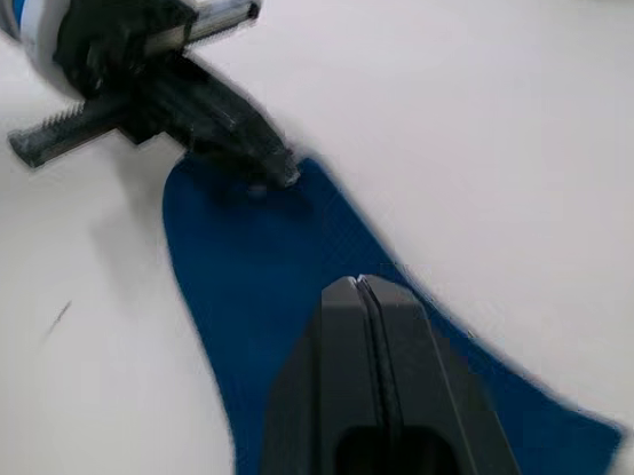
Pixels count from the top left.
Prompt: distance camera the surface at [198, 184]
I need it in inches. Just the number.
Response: 8.1

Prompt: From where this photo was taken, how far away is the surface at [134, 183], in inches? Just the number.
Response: 8.9

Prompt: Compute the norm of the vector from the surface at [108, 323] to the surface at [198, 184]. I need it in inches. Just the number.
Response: 2.8

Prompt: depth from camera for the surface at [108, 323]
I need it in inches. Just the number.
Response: 6.7

